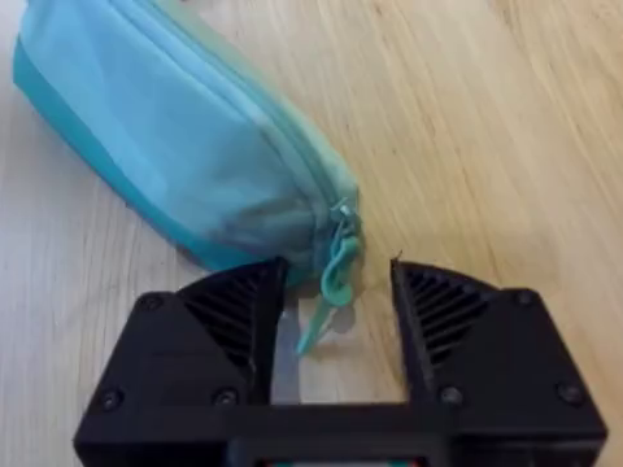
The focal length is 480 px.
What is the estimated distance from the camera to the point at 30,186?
0.867 ft

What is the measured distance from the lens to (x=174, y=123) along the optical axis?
0.207m

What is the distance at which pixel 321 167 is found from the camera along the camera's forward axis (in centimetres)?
19.6

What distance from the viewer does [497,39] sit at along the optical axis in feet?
1.009

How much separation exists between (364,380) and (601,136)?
19.8 centimetres

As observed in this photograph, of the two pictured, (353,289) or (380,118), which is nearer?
(353,289)

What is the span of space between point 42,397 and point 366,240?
0.530 ft

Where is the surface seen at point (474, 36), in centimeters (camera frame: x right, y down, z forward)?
(10.8, -13.1, 30.9)

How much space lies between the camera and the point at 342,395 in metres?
0.207

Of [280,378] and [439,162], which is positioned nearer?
[280,378]

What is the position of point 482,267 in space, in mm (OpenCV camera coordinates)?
(85, 17, 232)

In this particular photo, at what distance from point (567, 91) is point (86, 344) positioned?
0.988 ft

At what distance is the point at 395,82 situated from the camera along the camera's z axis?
29.2 centimetres

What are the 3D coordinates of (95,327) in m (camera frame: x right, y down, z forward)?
(-0.100, 0.043, 0.226)

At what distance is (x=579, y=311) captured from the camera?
220 mm

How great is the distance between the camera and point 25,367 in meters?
0.218

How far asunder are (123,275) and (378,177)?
140mm

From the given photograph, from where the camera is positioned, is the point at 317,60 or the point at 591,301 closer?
the point at 591,301

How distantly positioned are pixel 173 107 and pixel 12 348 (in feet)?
0.432

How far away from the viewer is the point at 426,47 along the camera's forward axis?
0.306m

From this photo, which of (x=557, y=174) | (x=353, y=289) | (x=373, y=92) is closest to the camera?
(x=353, y=289)

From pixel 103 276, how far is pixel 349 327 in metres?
0.122

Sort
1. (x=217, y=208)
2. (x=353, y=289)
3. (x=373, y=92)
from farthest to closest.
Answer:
(x=373, y=92), (x=353, y=289), (x=217, y=208)
